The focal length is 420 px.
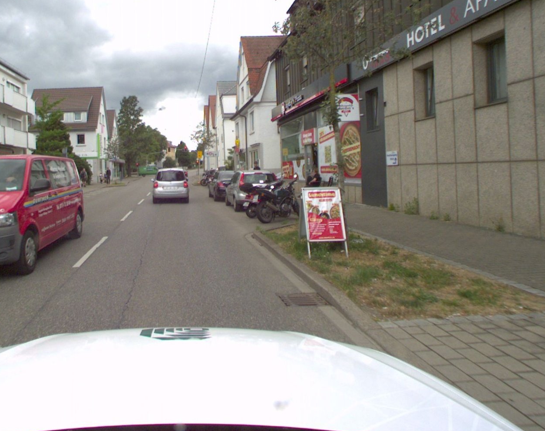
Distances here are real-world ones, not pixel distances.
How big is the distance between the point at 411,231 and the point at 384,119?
196 inches

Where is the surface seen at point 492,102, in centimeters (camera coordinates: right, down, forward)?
(409, -222, 932)

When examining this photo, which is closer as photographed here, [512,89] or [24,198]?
[24,198]

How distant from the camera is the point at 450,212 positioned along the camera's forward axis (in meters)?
11.0

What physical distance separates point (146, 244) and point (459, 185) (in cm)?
702

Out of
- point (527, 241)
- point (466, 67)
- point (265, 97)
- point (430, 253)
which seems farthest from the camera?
point (265, 97)

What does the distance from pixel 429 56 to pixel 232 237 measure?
6507 millimetres

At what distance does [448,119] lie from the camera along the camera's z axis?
10.7 meters

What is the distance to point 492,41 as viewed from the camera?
9.64 m

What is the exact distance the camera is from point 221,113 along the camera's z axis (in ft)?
172

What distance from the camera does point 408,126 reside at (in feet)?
40.4

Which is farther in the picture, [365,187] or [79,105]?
[79,105]

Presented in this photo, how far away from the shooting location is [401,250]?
7910 mm

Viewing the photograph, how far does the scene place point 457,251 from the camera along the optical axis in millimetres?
7687

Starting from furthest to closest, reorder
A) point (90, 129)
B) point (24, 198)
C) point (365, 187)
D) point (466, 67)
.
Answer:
1. point (90, 129)
2. point (365, 187)
3. point (466, 67)
4. point (24, 198)

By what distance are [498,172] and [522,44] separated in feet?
7.73

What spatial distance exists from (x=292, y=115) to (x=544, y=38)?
50.0ft

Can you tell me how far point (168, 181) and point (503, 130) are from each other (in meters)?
12.2

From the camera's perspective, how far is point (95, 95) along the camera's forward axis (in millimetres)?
50746

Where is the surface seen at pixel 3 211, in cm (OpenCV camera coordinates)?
(-409, -1, 569)

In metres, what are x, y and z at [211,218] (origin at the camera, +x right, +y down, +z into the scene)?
(-1.90, 0.11, 12.64)

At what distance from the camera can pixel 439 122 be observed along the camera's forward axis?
435 inches

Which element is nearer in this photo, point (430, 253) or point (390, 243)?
point (430, 253)
